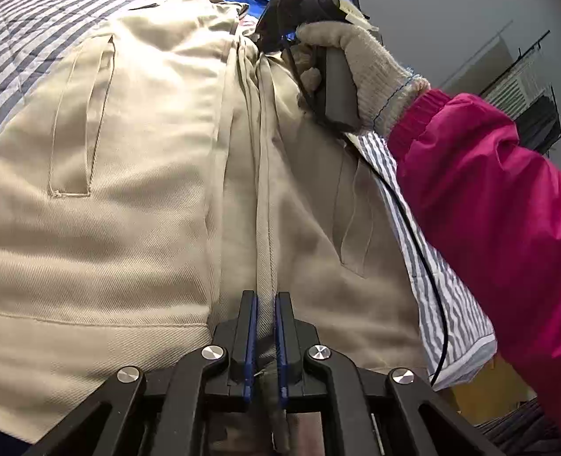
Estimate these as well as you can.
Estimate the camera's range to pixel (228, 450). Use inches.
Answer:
The z-distance from the camera to pixel (228, 450) is 3.5 inches.
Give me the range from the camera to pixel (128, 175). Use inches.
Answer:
The distance between the lens and pixel (128, 175) is 4.6 inches.
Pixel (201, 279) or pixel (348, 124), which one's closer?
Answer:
In the depth comparison of pixel (348, 124) and pixel (201, 279), the closer one is pixel (201, 279).
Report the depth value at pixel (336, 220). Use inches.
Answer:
Along the camera's viewing axis, pixel (336, 220) is 7.4 inches out.
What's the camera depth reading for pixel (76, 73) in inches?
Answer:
From the viewpoint of this photo, pixel (76, 73) is 4.4 inches away.
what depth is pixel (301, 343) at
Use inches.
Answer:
Pixel (301, 343) lies at roughly 3.4 inches from the camera.
